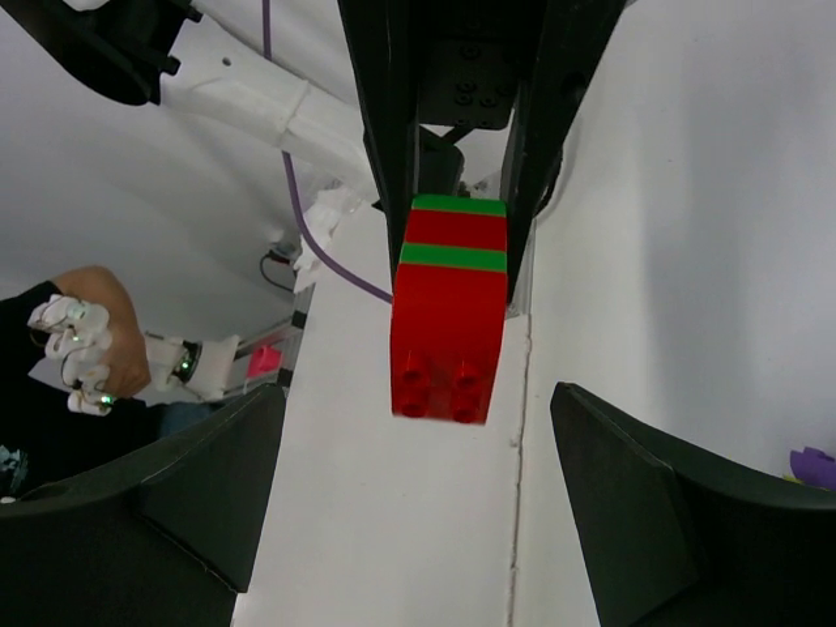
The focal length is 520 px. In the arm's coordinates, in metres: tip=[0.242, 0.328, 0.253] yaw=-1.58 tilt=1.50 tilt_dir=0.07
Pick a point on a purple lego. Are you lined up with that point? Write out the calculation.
Purple lego: at (814, 466)
Where the gripper would land, going straight down: (419, 395)
Offset right in the image ≈ 0.045 m
Offset up in the image ≈ 0.017 m (measured parallel to the ground, though from here the point appears below the landing spot)
Image right, in the arm's axes = (cos(yaw), sin(yaw)) = (cos(-1.58), sin(-1.58)) = (-0.009, -1.000)
Image up, in the arm's axes = (-sin(yaw), cos(yaw)) = (1.000, -0.009)
Move = offset right × image right + offset up × image up = 0.045 × (-0.009, -1.000) + 0.017 × (1.000, -0.009) = (0.017, -0.045) m
Goal = tip + move = (0.242, 0.328) + (0.017, -0.045) = (0.259, 0.283) m
Length of the move = √(0.017² + (-0.045)²) = 0.048 m
Lined up (within 0.02 m)? 0.048 ≥ 0.02, so no
